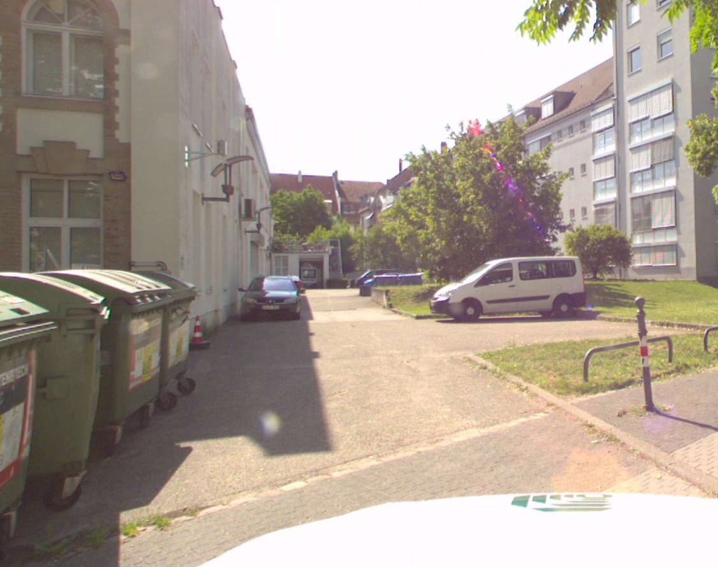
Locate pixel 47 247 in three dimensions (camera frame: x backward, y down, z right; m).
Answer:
(-14.23, -0.72, -5.55)

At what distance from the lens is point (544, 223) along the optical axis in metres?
25.9

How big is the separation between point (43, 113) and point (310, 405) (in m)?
9.12

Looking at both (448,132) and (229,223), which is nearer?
(229,223)

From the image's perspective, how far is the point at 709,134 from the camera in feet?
57.3

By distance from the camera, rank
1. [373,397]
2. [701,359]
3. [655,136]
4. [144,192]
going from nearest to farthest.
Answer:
[373,397] → [701,359] → [144,192] → [655,136]

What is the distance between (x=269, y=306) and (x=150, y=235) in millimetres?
7597

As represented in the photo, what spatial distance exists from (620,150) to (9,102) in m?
32.7

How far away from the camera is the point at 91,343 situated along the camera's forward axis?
468 centimetres

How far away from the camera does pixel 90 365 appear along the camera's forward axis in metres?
4.67

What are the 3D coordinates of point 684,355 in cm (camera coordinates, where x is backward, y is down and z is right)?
(-836, 110, 477)

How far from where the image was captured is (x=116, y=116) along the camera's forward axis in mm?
13537

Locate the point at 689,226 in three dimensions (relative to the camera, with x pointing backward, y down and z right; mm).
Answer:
(-30401, -3013, 17774)

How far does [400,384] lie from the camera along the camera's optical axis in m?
8.01

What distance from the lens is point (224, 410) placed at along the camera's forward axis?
732 cm

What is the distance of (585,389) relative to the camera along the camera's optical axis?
6627 millimetres

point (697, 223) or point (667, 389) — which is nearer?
point (667, 389)

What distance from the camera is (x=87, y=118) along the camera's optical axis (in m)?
13.5

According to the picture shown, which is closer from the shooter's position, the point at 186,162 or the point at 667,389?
the point at 667,389

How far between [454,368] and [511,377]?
4.40 feet

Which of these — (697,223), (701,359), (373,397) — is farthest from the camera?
(697,223)

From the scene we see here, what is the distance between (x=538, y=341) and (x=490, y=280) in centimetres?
690

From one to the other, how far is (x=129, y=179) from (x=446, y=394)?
28.8 feet
